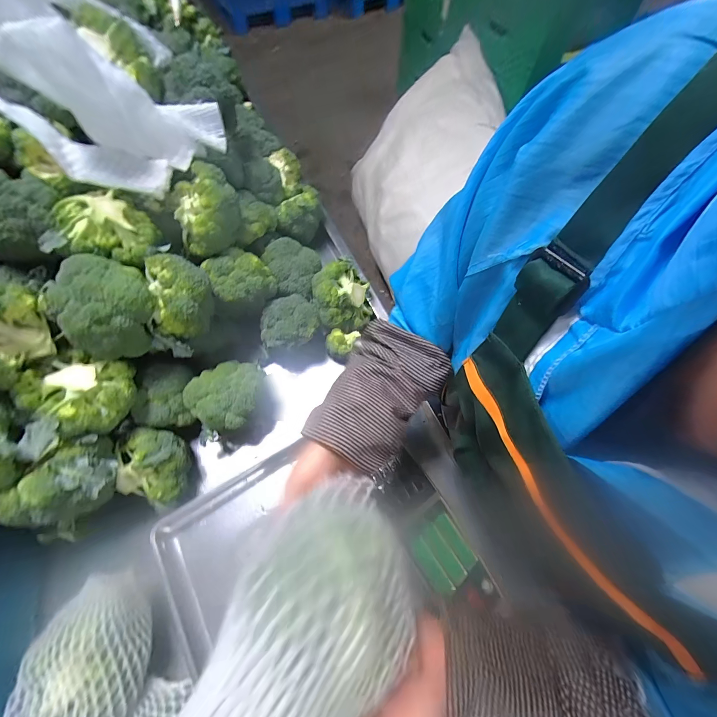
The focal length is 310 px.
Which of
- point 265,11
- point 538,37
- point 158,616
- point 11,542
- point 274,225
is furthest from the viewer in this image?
point 265,11

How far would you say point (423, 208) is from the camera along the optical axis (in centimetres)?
125.6

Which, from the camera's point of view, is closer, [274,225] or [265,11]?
[274,225]

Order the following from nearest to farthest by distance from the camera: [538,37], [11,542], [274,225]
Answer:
1. [11,542]
2. [274,225]
3. [538,37]

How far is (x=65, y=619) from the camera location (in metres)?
0.344

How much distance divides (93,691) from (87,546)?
0.197 m

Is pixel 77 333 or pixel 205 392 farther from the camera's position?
pixel 205 392

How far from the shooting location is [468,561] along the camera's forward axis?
0.421 metres

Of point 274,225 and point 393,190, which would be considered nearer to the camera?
point 274,225

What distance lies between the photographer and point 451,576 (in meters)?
0.399

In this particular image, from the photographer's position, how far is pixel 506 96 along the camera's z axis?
116.9 centimetres

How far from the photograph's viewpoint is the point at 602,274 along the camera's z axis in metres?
0.171

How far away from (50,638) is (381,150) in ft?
5.232

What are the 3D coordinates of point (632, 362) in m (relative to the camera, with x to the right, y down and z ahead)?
(0.144, 0.002, 0.162)

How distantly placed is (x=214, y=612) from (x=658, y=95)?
1.761ft

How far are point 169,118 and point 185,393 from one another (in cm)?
39.6

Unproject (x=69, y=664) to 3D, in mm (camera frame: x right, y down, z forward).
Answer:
(-306, 325, 327)

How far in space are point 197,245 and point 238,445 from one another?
0.334 meters

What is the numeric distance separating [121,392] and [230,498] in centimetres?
20.6

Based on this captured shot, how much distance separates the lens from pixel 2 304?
34.3cm

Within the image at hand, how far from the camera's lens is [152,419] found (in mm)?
462

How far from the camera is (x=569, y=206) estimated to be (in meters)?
0.179

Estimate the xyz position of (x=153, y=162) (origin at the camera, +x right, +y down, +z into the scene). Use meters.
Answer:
(-0.290, -0.277, 0.435)
